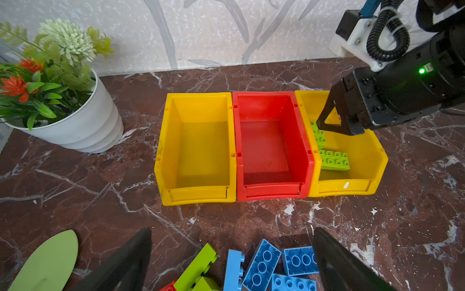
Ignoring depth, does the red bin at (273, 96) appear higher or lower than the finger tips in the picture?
In the picture, the red bin at (273, 96) appears higher than the finger tips.
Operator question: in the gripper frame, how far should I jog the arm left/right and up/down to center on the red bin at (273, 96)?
It's 84 mm to the right and 26 mm up.
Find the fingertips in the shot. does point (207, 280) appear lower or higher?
Point (207, 280) is lower in the shot.
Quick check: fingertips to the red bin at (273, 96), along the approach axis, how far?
Something like 256 mm.
